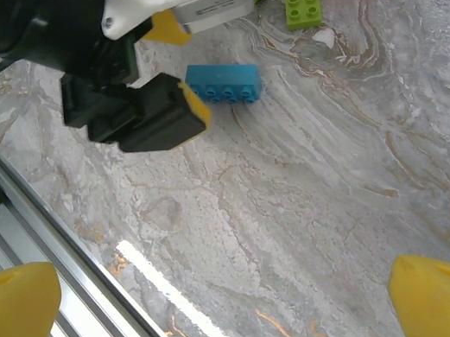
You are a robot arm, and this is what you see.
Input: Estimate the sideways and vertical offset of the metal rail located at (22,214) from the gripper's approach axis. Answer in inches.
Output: left: 8.0 in, down: 5.4 in
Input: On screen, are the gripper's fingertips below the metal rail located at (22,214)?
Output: yes
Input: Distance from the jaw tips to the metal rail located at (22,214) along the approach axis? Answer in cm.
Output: ~21.3 cm
